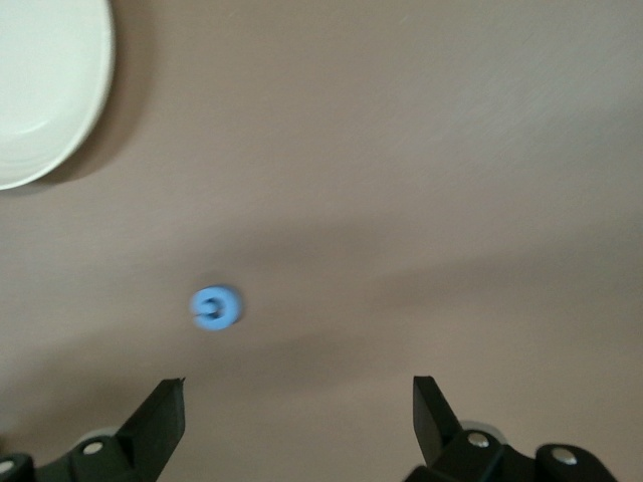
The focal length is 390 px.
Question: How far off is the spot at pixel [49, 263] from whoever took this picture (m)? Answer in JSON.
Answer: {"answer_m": 0.292}

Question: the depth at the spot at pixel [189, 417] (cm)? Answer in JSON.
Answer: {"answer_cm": 29.8}

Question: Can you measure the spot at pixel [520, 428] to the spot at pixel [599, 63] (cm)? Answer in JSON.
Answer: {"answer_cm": 23.8}

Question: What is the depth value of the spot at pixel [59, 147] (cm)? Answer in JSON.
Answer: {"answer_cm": 24.7}

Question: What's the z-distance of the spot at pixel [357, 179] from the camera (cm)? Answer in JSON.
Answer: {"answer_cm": 25.4}

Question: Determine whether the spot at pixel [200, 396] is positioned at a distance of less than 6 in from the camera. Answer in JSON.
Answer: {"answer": false}

